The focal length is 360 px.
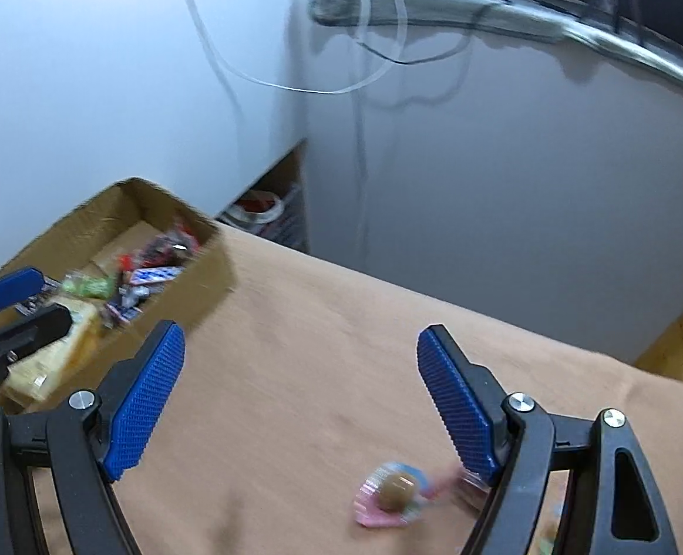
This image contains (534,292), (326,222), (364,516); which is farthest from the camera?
(326,222)

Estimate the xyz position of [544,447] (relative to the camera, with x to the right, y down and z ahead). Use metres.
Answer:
(0.045, 0.038, 0.063)

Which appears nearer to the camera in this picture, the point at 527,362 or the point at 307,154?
the point at 527,362

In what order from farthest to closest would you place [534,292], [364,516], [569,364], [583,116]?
1. [534,292]
2. [583,116]
3. [569,364]
4. [364,516]

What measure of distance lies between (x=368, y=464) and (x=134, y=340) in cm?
18.0

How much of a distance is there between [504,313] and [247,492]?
29.49 inches

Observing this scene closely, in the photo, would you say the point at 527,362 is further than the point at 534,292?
No

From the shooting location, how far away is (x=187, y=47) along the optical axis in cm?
36.9

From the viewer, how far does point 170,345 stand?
0.102m

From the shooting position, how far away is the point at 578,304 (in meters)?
0.676

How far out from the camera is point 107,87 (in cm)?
29.8

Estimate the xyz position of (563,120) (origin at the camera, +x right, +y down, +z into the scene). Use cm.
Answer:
(36.3, -23.2, 45.8)

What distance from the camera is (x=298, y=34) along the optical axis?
1.807ft

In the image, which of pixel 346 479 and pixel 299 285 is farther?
pixel 299 285

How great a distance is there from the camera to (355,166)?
726 mm

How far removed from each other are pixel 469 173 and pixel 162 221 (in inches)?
20.42

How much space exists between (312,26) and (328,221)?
0.462m

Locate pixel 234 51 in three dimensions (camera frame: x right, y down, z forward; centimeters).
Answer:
(-15.4, -33.4, 44.5)

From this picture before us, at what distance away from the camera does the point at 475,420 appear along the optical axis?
78mm

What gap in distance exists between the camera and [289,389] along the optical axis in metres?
0.251

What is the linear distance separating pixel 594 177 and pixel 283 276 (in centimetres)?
53.9

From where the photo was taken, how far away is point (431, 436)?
0.227 metres

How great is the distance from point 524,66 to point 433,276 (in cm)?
51.4
